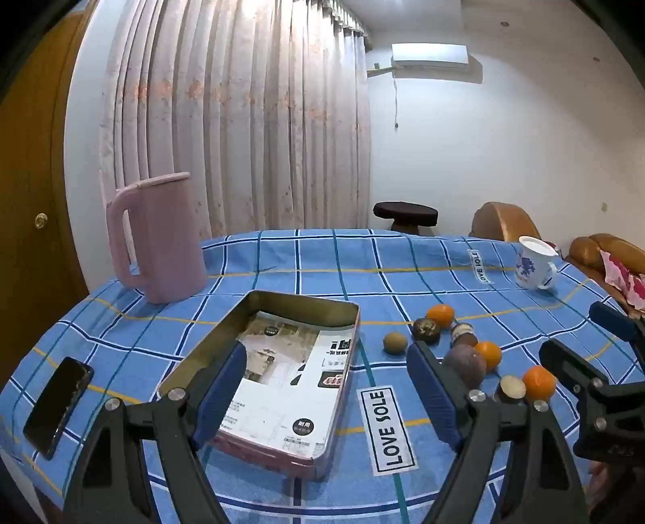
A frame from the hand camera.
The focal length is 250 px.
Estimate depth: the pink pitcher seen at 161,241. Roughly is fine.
roughly 13 in

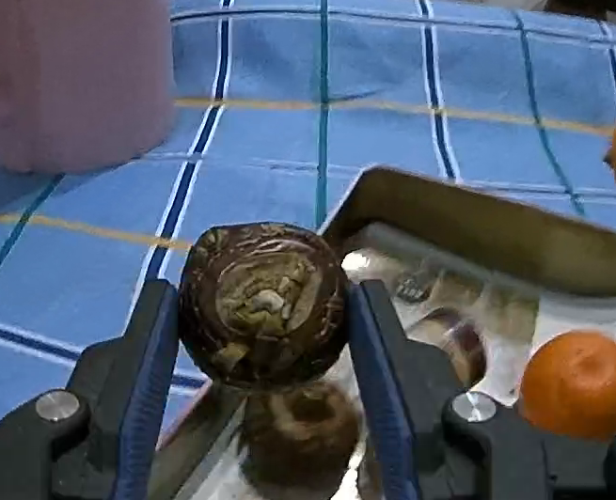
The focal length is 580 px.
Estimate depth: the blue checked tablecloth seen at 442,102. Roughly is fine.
roughly 15 in

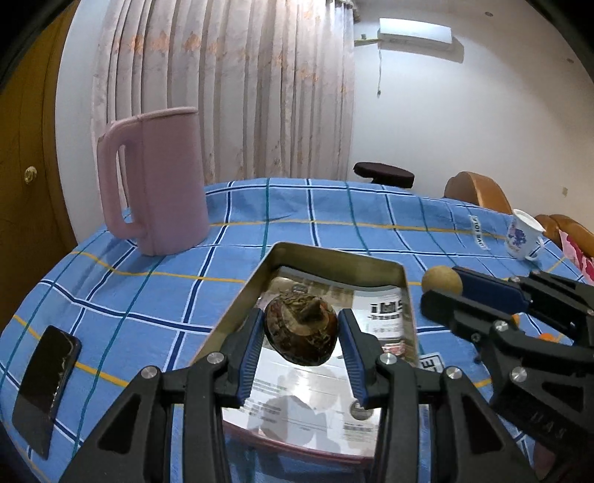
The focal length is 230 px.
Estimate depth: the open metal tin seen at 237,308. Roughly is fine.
roughly 7 in

